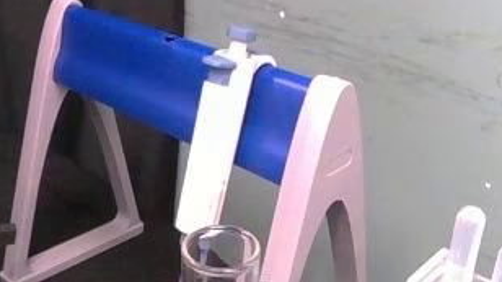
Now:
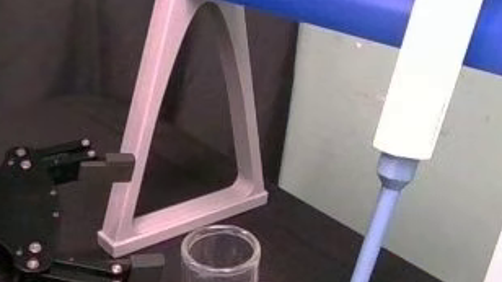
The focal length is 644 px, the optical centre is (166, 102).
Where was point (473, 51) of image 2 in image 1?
[240, 155]
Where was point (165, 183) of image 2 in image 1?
[56, 222]
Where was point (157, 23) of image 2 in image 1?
[34, 106]
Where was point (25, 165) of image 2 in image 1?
out of view
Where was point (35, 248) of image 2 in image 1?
out of view
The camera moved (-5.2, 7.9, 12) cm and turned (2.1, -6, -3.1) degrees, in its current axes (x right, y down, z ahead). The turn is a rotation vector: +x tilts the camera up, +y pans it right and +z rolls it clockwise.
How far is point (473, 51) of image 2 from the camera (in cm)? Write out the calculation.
Same point in image 1: (240, 155)
Lens distortion: small
Corrected for the turn = (240, 155) rotated by (-2.1, 6, 3.1) degrees = (306, 186)
Parallax in x = 306 - 473 = -167 px
Pixels from centre = 306 - 166 = 140 px
Depth = (focal length * move right - pixels from centre * move ahead) / parallax = (644 * (-5.2) - 140 * 12) / (-167) = (-3348.8 - 1680) / (-167) = -5028.8 / (-167) = 30.1 cm
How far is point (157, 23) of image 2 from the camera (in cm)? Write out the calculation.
Same point in image 1: (34, 106)
Lens distortion: small
Corrected for the turn = (34, 106) rotated by (-2.1, 6, 3.1) degrees = (102, 124)
Parallax in y = 124 - 23 = 101 px
Pixels from centre = 124 - 102 = 22 px
Depth = (focal length * move down - pixels from centre * move ahead) / parallax = (644 * 7.9 - 22 * 12) / 101 = (5087.6 - 264) / 101 = 4823.6 / 101 = 47.8 cm
